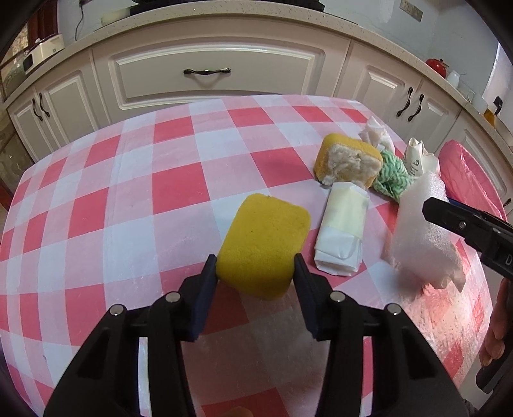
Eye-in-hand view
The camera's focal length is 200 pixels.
Question: Do you think the folded white packet or the checked table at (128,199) is closer to the camera? Answer in JSON.
Answer: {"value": "folded white packet"}

Question: is the yellow sponge thinner than 7 cm across
Answer in JSON.
Answer: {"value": true}

Question: Could you estimate how far the yellow sponge is from the camera? Use cm. Answer in JSON.
Answer: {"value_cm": 12}

Question: What's the length of the vector from the folded white packet at (341,231) to the checked table? Use cm. Answer in JSON.
Answer: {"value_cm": 20}

